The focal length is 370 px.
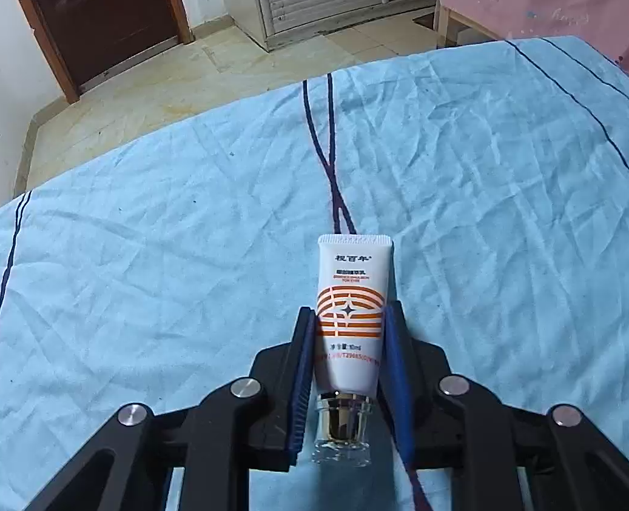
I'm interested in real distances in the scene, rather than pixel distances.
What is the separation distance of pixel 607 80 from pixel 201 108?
162.2cm

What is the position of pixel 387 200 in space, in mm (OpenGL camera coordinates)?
(32, 24, -159)

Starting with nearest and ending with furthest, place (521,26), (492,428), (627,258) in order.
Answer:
(492,428) < (627,258) < (521,26)

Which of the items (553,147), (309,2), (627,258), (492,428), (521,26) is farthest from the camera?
(309,2)

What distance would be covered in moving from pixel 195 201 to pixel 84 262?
6.8cm

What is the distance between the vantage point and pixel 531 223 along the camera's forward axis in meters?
0.143

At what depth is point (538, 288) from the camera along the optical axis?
0.415ft

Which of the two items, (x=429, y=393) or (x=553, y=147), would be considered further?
(x=553, y=147)

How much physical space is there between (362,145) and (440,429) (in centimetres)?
14.3

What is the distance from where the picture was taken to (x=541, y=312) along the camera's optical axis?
12.1cm

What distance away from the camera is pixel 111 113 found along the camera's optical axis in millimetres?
1666

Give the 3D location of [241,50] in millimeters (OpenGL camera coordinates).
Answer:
(-421, 1103, -1787)

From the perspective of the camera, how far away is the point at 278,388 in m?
0.084

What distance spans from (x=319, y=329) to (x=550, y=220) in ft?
0.370

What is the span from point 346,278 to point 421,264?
0.035 m

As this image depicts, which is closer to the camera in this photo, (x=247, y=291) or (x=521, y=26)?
(x=247, y=291)

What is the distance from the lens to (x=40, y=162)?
5.151ft

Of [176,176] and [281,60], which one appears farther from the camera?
[281,60]

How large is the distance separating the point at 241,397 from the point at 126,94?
7.109ft

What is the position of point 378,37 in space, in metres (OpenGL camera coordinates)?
(0.314, 1.131, -1.678)

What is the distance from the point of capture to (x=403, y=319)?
106 millimetres

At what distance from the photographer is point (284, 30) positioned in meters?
1.667

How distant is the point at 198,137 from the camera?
199 mm
